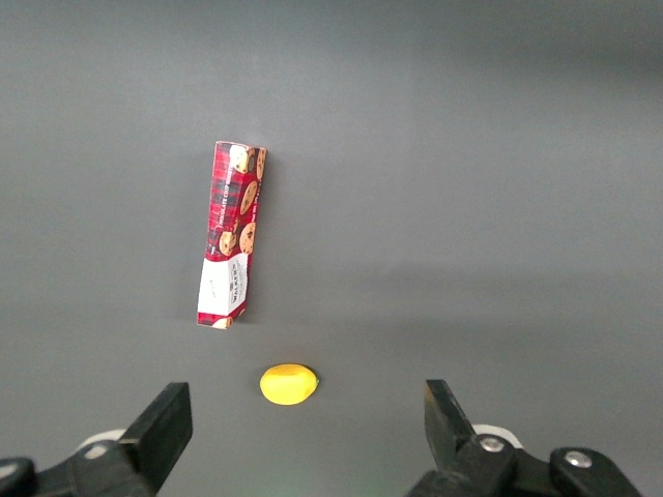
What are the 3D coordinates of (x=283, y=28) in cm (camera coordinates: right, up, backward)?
(-6.5, 28.6, -50.6)

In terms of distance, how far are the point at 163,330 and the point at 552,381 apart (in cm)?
59.6

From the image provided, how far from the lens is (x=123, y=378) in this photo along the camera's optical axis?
0.603 meters

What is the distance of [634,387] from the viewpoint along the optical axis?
2.045ft

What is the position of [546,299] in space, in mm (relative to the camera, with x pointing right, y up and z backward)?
(313, -68, -590)

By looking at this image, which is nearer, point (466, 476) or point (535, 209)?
point (466, 476)

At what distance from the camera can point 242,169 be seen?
1.533 ft

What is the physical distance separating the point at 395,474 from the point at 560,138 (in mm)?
569

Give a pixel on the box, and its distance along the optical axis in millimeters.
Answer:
[232, 232], 494 millimeters

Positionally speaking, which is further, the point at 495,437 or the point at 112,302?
the point at 112,302

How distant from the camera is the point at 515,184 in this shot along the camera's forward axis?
1.813ft

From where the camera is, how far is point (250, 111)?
0.526 m

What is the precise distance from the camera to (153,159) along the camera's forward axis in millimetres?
536

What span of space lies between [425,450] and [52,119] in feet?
2.450

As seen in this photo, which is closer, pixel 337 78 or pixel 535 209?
pixel 337 78

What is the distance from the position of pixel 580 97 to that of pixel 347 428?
0.580 meters

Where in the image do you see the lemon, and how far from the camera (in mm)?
[287, 384], 569 mm

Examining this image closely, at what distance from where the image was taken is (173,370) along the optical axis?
24.05 inches

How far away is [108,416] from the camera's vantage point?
62.6 cm
